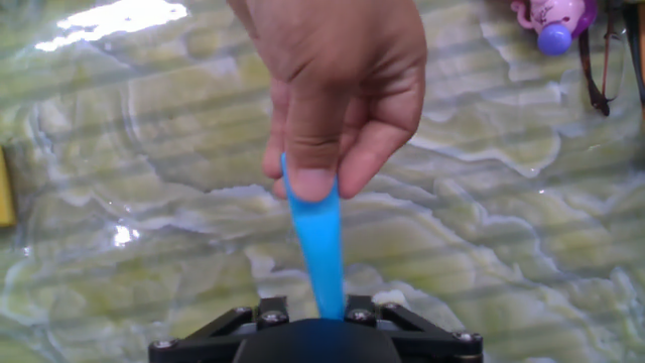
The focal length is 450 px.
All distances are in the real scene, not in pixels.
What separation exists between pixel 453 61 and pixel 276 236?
20.7 centimetres

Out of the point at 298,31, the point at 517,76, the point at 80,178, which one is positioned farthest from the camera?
the point at 80,178

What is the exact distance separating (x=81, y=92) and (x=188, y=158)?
0.108m

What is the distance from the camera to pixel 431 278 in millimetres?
383

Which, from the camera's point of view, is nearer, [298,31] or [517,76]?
[298,31]

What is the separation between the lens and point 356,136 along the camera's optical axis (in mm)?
207

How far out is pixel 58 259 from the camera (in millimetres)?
400

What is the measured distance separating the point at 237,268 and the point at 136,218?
0.097 m

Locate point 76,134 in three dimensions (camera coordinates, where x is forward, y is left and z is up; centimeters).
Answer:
(39.3, 21.4, 3.7)

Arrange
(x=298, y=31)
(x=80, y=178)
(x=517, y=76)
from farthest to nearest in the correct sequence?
(x=80, y=178), (x=517, y=76), (x=298, y=31)

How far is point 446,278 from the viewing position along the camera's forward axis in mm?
382

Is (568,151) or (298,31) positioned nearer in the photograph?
(298,31)

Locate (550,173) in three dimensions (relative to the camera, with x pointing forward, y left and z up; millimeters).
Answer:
(373, -184, 3)

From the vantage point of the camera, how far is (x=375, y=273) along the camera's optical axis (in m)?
0.385

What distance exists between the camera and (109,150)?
0.392m

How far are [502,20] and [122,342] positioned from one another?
1.381 feet

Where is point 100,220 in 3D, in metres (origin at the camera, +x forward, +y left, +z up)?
(0.396, 0.195, -0.037)

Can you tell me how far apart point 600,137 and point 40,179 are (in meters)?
0.471

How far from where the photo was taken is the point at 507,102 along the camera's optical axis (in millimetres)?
372

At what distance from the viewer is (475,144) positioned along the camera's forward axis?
37.5cm

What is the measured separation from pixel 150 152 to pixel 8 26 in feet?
0.537

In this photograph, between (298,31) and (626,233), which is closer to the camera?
(298,31)

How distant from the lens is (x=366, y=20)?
0.510ft
